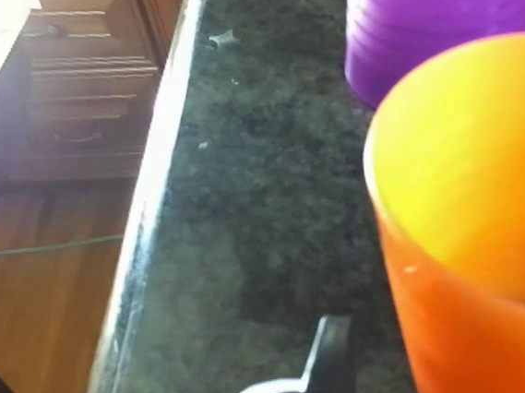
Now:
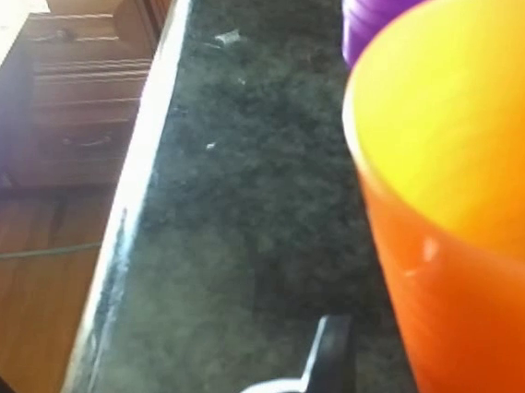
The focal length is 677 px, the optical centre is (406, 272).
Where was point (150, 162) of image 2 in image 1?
[163, 180]
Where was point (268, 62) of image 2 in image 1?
[275, 82]
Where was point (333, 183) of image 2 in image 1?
[338, 202]
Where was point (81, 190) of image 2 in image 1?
[72, 186]
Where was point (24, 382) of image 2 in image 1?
[17, 378]
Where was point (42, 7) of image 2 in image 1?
[33, 4]
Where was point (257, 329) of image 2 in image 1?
[269, 342]
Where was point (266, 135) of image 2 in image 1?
[273, 154]
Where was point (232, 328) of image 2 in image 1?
[245, 341]
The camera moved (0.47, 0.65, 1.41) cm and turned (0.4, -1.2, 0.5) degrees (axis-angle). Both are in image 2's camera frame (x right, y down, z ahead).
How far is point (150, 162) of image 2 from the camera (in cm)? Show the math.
Match in image 1: (163, 180)
Lens distortion: small
Corrected for the turn = (163, 180) rotated by (-0.4, 1.2, -0.5) degrees = (178, 188)
Disparity in x = 178 - 150 = 28 px
Pixels from centre = 178 - 406 = -228 px
Depth = (focal length · move right - pixels from centre · move ahead) / disparity = (677 · 0.47 - (-228) · 1.41) / 28 = (318.19 - (-321.48)) / 28 = 639.67 / 28 = 22.8 cm
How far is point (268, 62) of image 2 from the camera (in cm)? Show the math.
Match in image 1: (275, 82)
Lens distortion: small
Corrected for the turn = (275, 82) rotated by (-0.4, 1.2, -0.5) degrees = (288, 89)
Disparity in y = 89 - 62 = 27 px
Pixels from centre = 89 - 272 = -183 px
Depth = (focal length · move down - pixels from centre · move ahead) / disparity = (677 · 0.65 - (-183) · 1.41) / 27 = (440.05 - (-258.03)) / 27 = 698.08 / 27 = 25.9 cm
